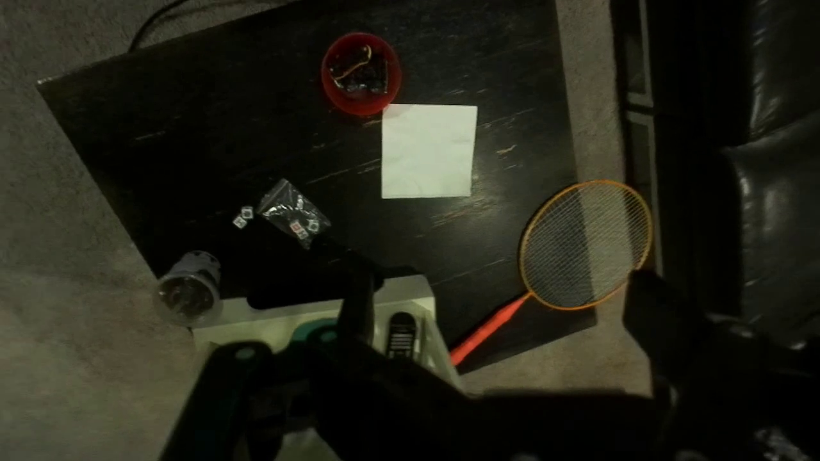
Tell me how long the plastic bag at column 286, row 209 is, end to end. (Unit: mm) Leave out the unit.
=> 110
